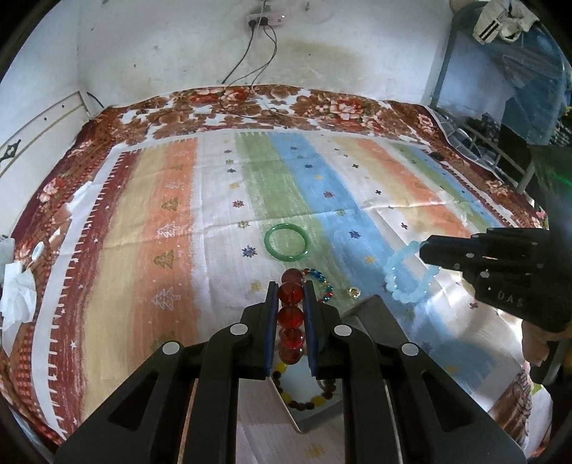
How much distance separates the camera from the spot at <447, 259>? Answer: Roughly 14.0 centimeters
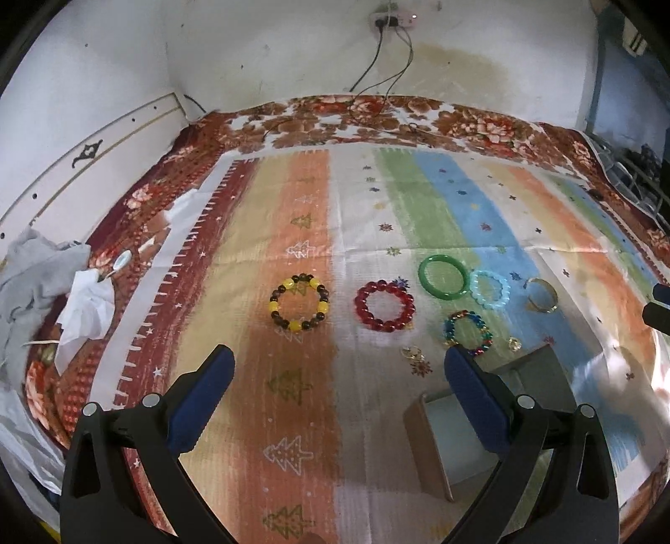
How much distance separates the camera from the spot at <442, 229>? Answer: Roughly 40.6 centimeters
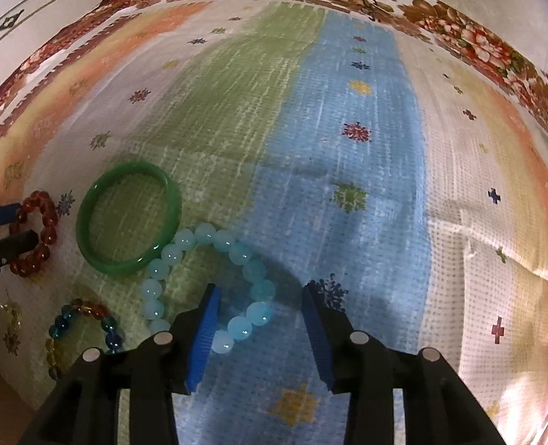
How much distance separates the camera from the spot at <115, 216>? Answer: Roughly 13.3 centimeters
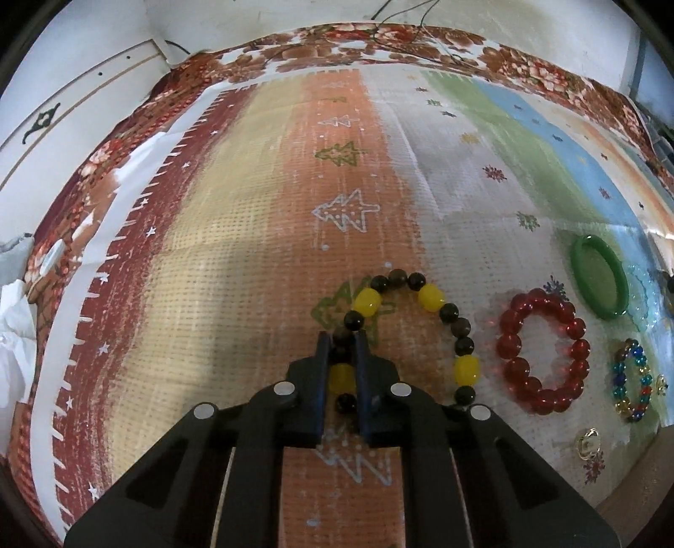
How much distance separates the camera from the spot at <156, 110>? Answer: Roughly 37.3 centimeters
